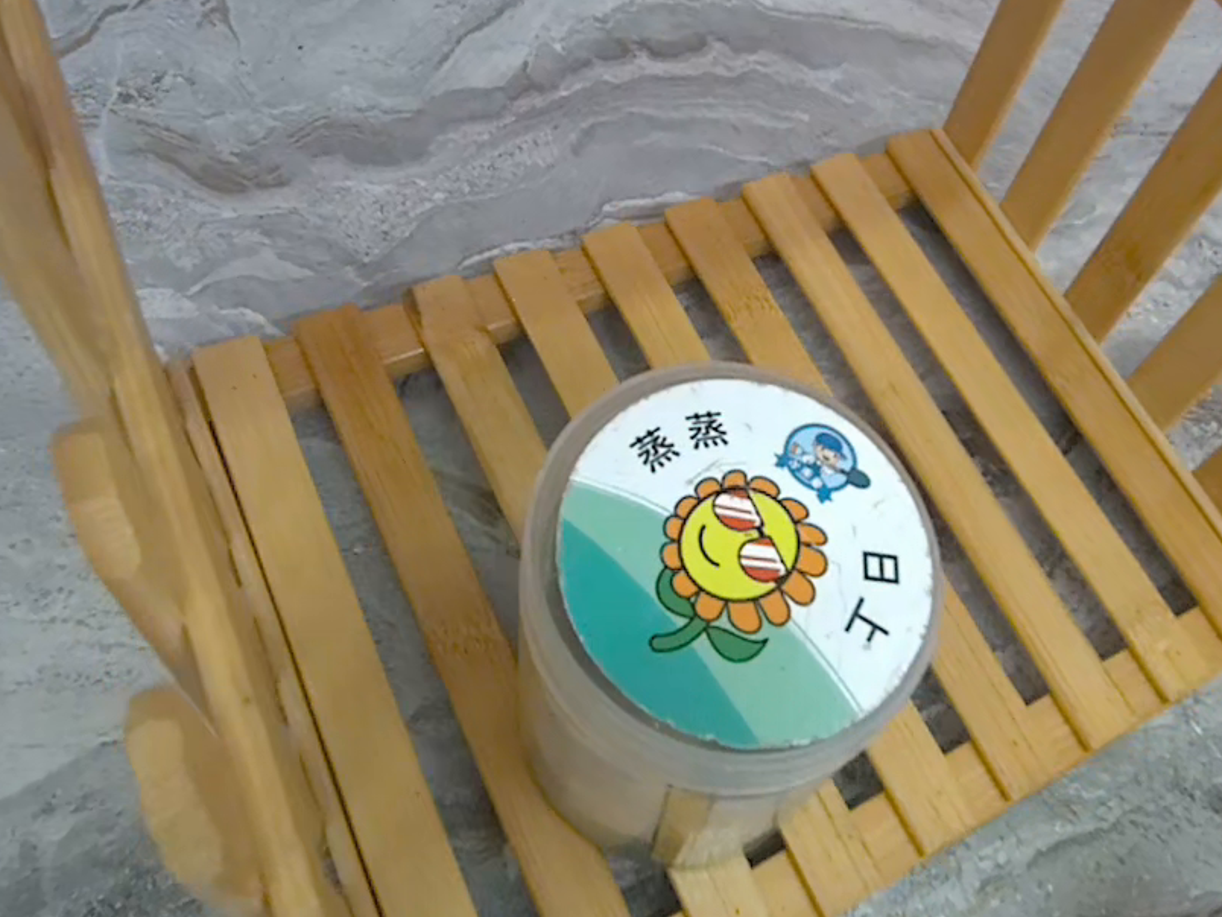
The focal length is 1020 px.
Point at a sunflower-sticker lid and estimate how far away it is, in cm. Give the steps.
Location: (742, 536)
Edges: (558, 529), (935, 597)
Apparent size = √((935 - 558)² + (597 - 529)²) = 383 px
Physical size ≈ 7.4 cm
Depth = focal length · physical size / apparent size = 1020 · 7.4 / 383 = 19.7 cm
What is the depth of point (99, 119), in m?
0.35
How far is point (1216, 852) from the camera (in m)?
0.30
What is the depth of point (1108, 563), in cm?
31.3
